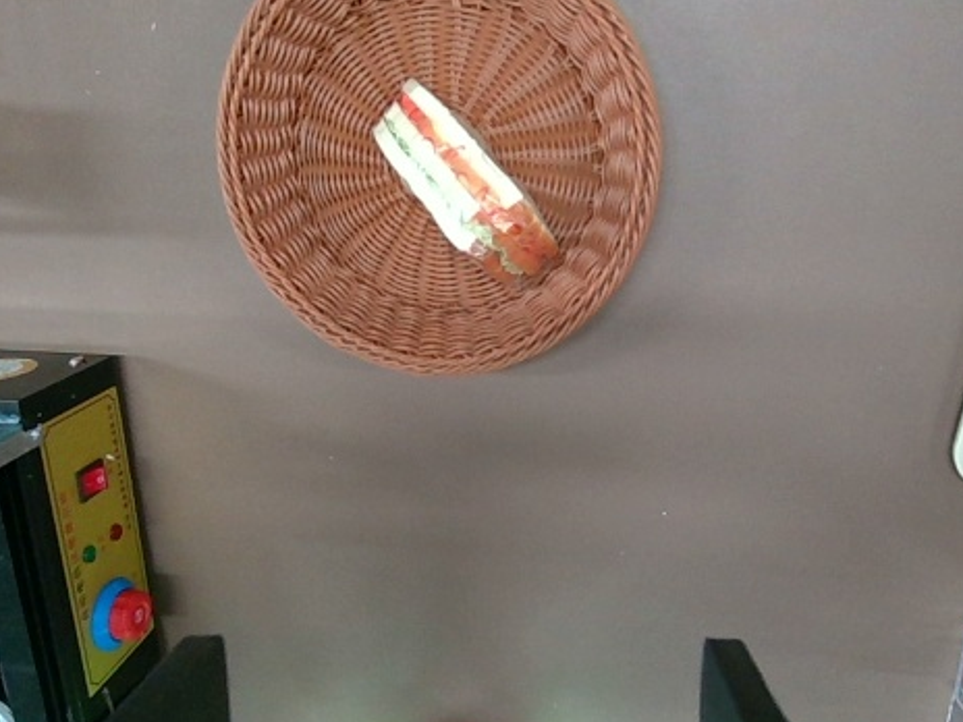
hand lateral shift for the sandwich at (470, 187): left 2.2 cm
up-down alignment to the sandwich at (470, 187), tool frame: up 11.9 cm
